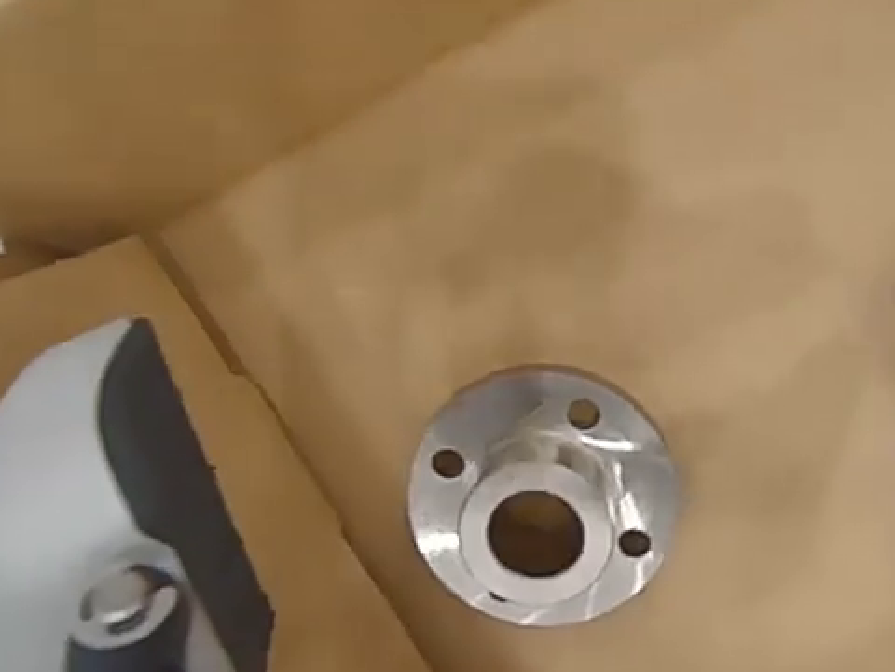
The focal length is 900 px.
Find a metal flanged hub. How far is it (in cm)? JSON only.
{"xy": [541, 497], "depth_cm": 18.5}
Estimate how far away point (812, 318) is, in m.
0.181
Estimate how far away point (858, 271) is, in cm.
17.9
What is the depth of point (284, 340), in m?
0.187
